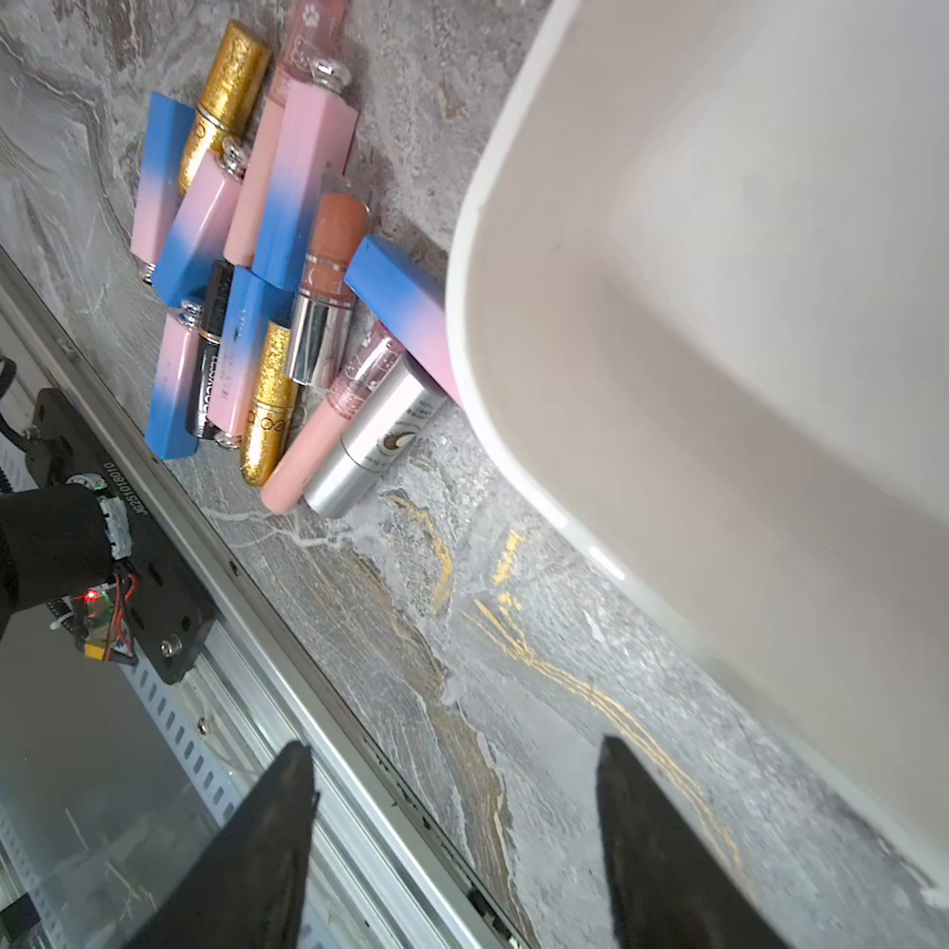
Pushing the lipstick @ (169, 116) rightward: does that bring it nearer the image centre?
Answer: yes
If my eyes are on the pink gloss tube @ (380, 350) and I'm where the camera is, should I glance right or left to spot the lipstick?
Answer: left
